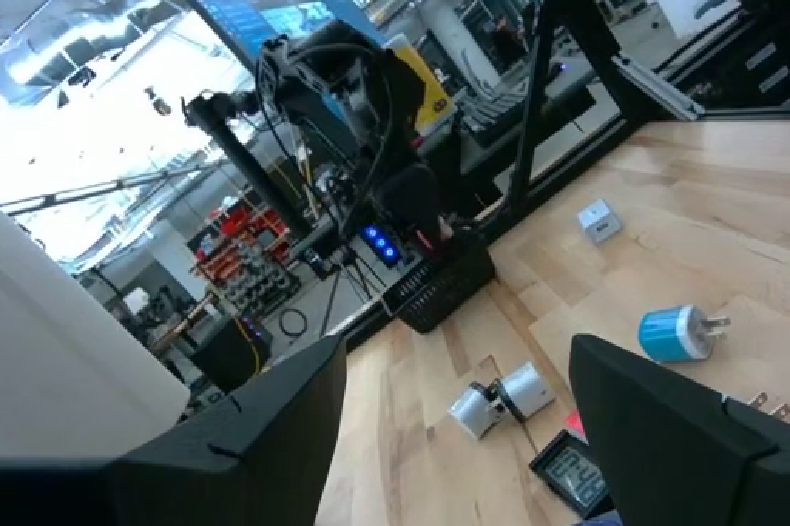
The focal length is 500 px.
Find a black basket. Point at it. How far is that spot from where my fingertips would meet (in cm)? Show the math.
Where the fingertips would meet: at (461, 353), depth: about 11.0 cm
Black basket: at (443, 281), depth: about 61.7 cm
Ahead = object depth - fingertip depth = 61.7 - 11.0 = 50.7 cm
Right of the fingertips: about 2.6 cm
Down from the fingertips: about 0.0 cm
Total distance = sqrt(ahead^2 + right^2 + down^2) = sqrt(50.7^2 + 2.6^2 + 0.0^2) = 50.8 cm
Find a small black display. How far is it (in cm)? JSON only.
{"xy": [562, 466], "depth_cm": 30.4}
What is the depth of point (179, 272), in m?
4.000
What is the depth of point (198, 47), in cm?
375.1
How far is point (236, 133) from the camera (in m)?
1.165
